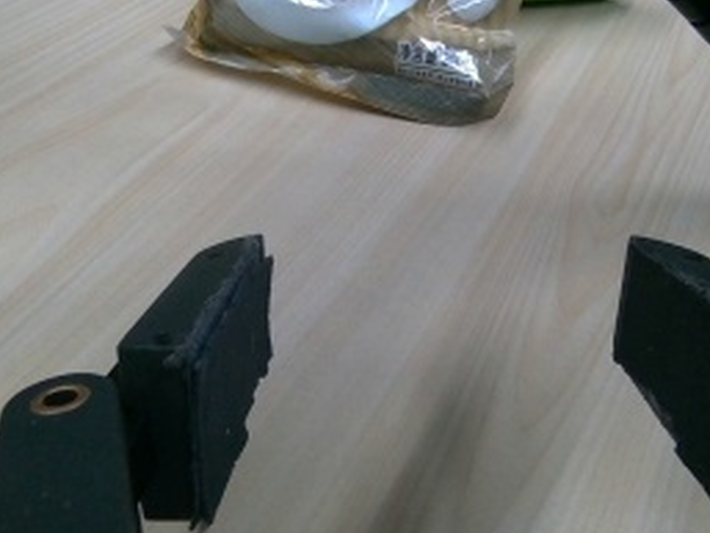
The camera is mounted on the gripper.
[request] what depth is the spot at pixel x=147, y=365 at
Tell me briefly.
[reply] 7.2 cm, roughly.
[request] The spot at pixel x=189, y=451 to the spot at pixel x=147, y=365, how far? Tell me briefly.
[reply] The distance is about 1.1 cm.
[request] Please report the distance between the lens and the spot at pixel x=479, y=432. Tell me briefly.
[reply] It's about 16.8 cm away.
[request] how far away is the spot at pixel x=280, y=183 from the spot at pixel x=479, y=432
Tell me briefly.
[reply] 11.3 cm
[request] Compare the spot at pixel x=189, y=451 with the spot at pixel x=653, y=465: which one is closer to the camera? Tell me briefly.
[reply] Should be the spot at pixel x=189, y=451.
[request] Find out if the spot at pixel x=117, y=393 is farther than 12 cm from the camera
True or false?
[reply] false
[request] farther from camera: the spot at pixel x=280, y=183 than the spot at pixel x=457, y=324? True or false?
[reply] true
